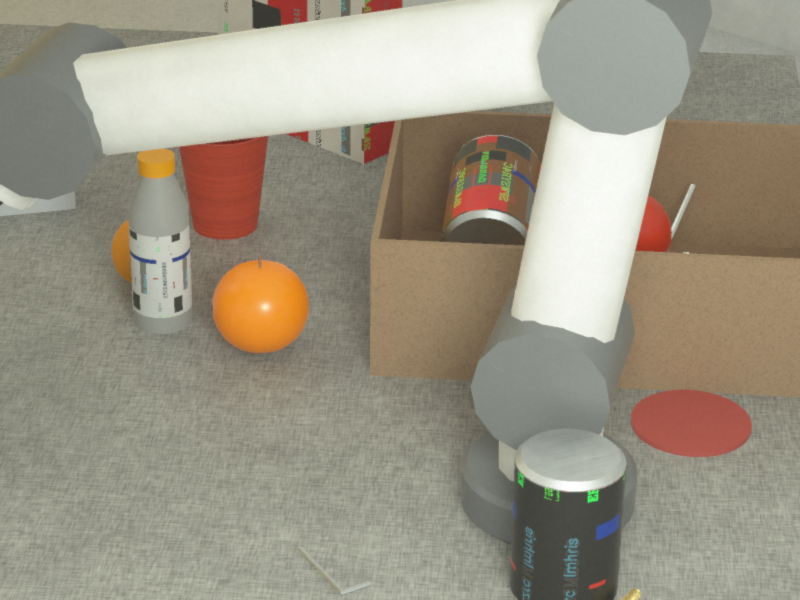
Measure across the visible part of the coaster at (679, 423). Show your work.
Actual span ~ 9.3 cm
Endpoints: (631, 423), (751, 423)
Span in pixels = 751 - 631 = 120 px
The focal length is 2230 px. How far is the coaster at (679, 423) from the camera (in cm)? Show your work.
Distance from the camera = focal length * actual span / span in pixels = 2230 * 9.3 / 120 = 172.8 cm
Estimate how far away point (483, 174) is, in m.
1.773
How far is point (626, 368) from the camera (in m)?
1.758
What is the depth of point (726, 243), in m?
1.982
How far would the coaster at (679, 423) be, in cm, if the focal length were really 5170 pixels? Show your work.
Distance from the camera = focal length * actual span / span in pixels = 5170 * 9.3 / 120 = 400.7 cm
